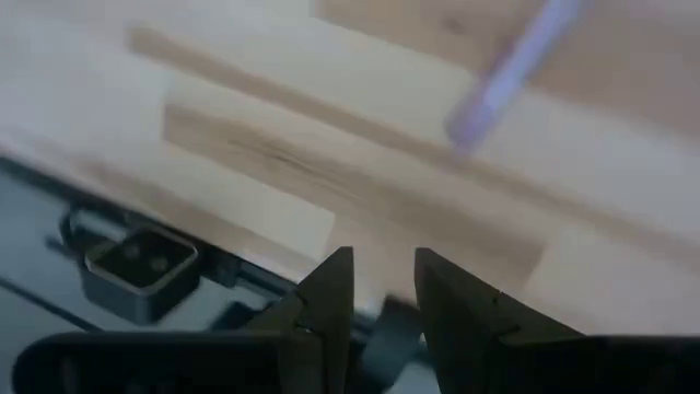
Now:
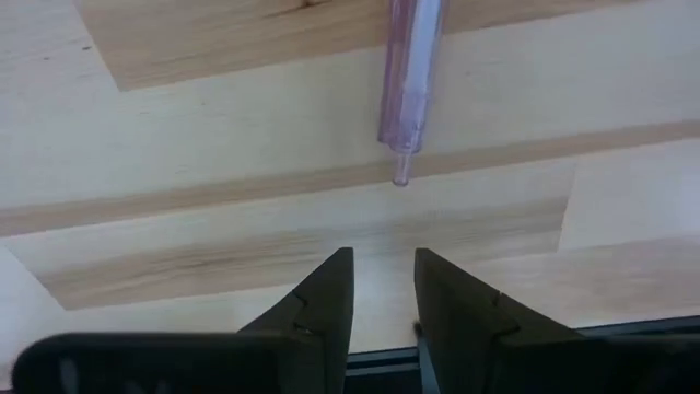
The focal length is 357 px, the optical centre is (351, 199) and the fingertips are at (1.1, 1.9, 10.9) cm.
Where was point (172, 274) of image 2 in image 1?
[251, 152]
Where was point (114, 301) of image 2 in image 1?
[197, 151]
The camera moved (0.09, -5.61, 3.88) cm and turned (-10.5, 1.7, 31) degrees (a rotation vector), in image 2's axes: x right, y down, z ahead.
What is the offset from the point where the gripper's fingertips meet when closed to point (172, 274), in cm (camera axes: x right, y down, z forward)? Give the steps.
Same point in image 1: (251, 152)
Lens distortion: small
With the camera's turn undone = (251, 152) rotated by (10.5, -1.7, -31) degrees = (209, 150)
Parallax in y = 150 - 274 = -124 px
Pixels from centre = 150 - 199 = -49 px
Depth = (focal length · move down - pixels from centre · move ahead) / parallax = (357 · (-5.61) - (-49) · 3.88) / (-124) = (-2002.77 - (-190.12)) / (-124) = -1812.65 / (-124) = 14.6 cm
Right of the camera = (x - centre x) · depth / focal length = (172 - 351) · 14.6 / 357 = -7.3 cm
Down from the camera = (y - centre y) · depth / focal length = (274 - 199) · 14.6 / 357 = 3.1 cm
Offset = (right, down, depth) - fingertips = (-7.3, 3.1, 14.6) - (1.1, 1.9, 10.9) = (-8.4, 1.2, 3.7) cm
Would the fingertips close on that exact spot? no
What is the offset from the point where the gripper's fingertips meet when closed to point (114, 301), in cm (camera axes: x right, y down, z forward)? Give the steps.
Same point in image 1: (197, 151)
Lens distortion: small
With the camera's turn undone = (197, 151) rotated by (10.5, -1.7, -31) degrees = (161, 178)
Parallax in y = 178 - 301 = -123 px
Pixels from centre = 178 - 199 = -21 px
Depth = (focal length · move down - pixels from centre · move ahead) / parallax = (357 · (-5.61) - (-21) · 3.88) / (-123) = (-2002.77 - (-81.48)) / (-123) = -1921.29 / (-123) = 15.6 cm
Right of the camera = (x - centre x) · depth / focal length = (114 - 351) · 15.6 / 357 = -10.4 cm
Down from the camera = (y - centre y) · depth / focal length = (301 - 199) · 15.6 / 357 = 4.5 cm
Offset = (right, down, depth) - fingertips = (-10.4, 4.5, 15.6) - (1.1, 1.9, 10.9) = (-11.5, 2.6, 4.7) cm
Would the fingertips close on that exact spot? no
